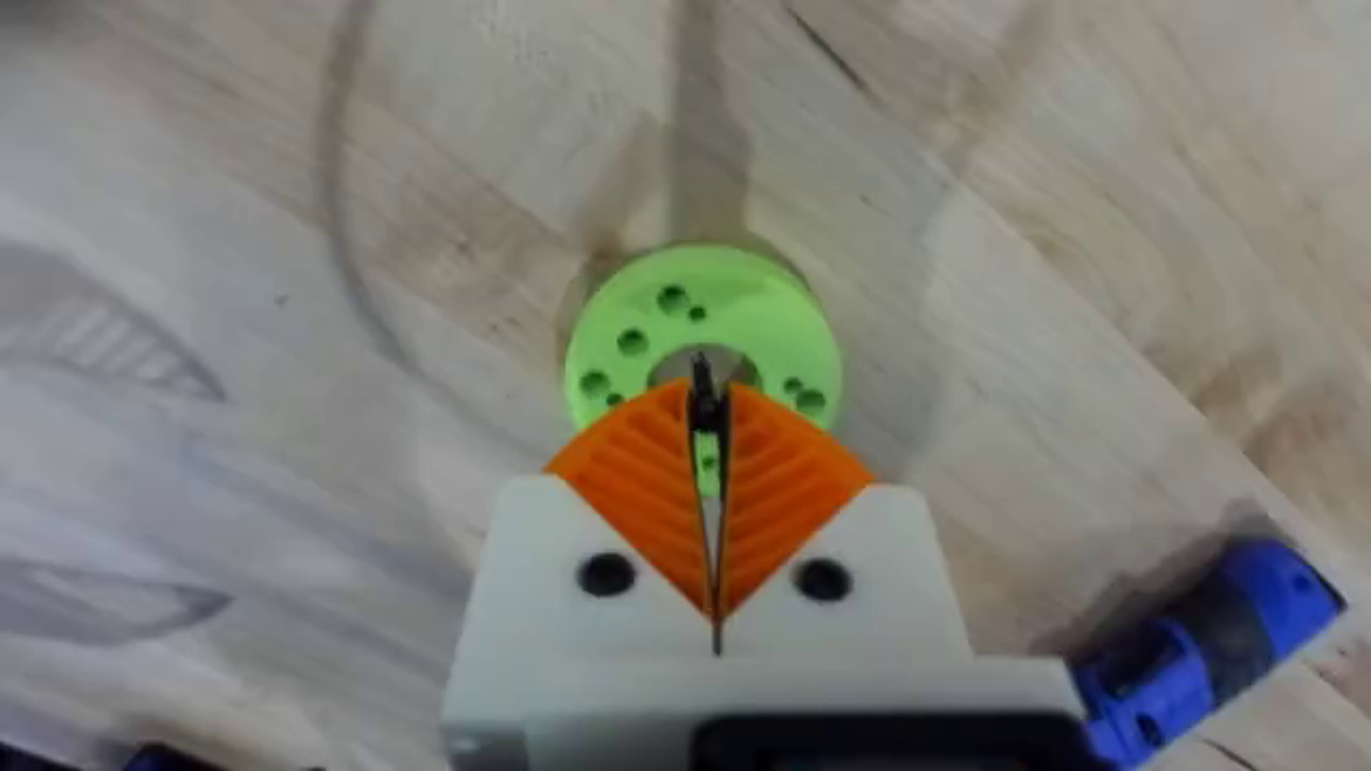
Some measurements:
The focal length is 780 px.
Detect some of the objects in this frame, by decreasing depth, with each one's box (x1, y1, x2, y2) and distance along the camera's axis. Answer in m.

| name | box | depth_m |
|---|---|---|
| blue and black tool | [1073, 540, 1345, 769] | 0.314 |
| lime green plastic disc | [563, 244, 842, 428] | 0.234 |

